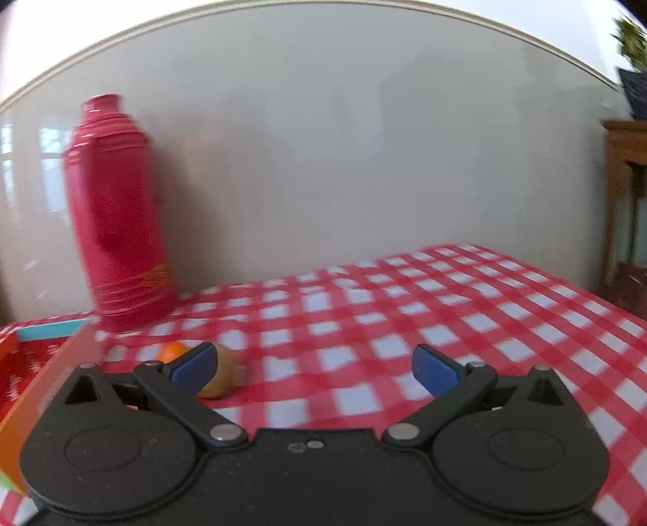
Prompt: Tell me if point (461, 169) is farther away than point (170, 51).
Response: Yep.

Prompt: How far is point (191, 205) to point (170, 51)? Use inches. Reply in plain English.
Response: Around 12.1 inches.

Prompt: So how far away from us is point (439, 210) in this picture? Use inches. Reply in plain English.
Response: 21.6 inches from the camera.

